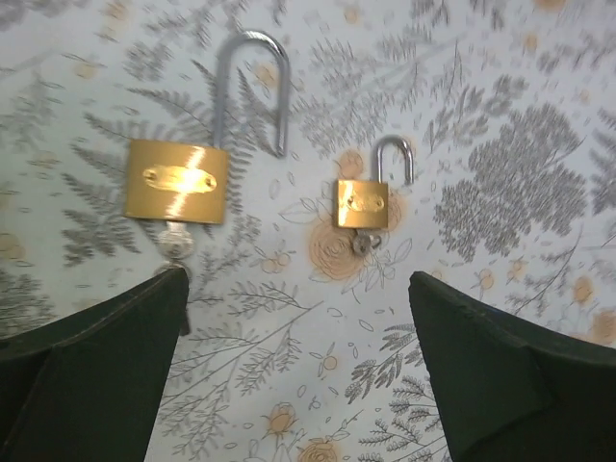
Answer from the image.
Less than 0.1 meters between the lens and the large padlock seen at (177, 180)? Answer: no
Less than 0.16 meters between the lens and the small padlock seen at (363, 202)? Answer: no
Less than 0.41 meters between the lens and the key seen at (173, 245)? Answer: yes
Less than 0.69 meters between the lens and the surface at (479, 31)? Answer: yes
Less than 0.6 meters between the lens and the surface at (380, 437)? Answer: yes
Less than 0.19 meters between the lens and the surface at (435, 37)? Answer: no
